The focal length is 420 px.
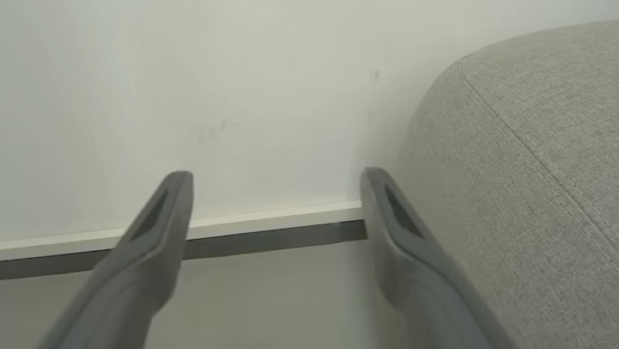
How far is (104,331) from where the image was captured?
0.07 metres

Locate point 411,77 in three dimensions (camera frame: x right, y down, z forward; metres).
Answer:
(0.111, -0.106, 0.461)

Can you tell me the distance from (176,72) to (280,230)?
0.850 feet

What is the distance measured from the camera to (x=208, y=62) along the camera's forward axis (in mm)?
432

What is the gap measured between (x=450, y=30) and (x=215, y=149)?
28.8 cm

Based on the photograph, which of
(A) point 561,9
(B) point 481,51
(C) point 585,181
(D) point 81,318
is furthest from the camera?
(A) point 561,9

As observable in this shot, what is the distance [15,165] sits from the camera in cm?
48.5

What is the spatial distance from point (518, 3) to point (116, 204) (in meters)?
0.52

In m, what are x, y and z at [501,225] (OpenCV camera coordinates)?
(0.102, 0.027, 0.227)

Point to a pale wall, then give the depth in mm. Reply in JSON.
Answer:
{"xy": [86, 3], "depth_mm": 387}

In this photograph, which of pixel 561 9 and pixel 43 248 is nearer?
pixel 561 9

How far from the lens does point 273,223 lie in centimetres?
56.1

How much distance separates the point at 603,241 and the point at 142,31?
0.41 metres

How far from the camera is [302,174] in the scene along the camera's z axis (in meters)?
0.53

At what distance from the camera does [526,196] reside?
22.0 centimetres

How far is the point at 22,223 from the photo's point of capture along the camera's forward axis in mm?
538

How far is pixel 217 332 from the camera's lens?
51.1cm
